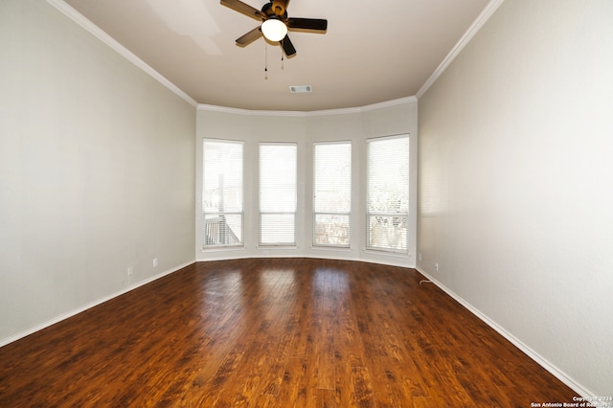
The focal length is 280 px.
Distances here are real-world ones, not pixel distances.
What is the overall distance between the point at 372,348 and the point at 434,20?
339 cm

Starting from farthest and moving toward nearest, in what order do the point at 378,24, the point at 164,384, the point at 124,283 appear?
the point at 124,283 → the point at 378,24 → the point at 164,384

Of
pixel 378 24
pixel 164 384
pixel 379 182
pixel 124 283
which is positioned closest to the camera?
pixel 164 384

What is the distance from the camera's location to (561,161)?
6.50ft

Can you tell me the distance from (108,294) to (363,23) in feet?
14.6

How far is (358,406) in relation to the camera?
5.67ft

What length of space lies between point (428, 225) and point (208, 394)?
3990 mm

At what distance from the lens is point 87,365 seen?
7.04ft

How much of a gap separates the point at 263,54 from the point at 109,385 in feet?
12.5

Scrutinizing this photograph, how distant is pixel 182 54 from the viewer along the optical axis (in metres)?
3.82

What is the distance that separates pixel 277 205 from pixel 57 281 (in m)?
3.99

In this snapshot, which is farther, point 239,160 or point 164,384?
point 239,160

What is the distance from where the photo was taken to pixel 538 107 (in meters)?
2.20

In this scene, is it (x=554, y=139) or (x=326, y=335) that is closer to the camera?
(x=554, y=139)

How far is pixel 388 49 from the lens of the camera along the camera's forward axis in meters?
3.67

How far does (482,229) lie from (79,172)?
442 cm

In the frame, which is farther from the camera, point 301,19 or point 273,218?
point 273,218

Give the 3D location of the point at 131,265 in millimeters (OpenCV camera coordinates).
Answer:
(-2454, 867, 3979)

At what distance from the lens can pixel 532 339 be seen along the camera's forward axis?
226cm

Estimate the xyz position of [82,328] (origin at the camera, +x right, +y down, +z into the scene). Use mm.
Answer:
(-2175, 1216, 2756)

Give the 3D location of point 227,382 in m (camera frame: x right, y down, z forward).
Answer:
(-0.55, 1.23, 1.96)

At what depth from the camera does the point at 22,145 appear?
254 cm

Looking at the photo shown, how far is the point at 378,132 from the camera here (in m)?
5.75
